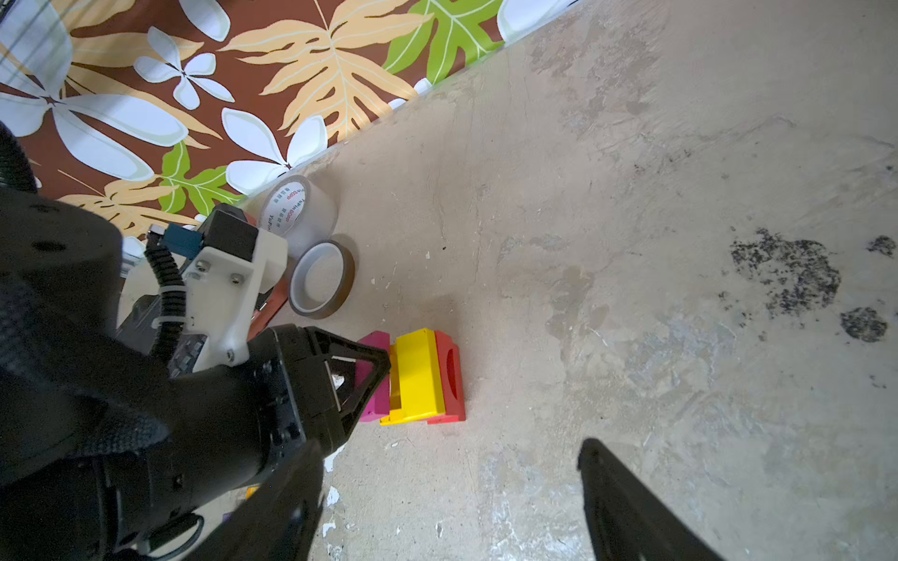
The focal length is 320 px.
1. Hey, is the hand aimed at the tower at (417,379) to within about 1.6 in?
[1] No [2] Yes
1
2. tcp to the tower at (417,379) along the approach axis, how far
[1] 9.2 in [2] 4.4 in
2
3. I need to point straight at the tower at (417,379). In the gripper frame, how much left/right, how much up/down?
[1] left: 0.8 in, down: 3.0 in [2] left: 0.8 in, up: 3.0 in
1
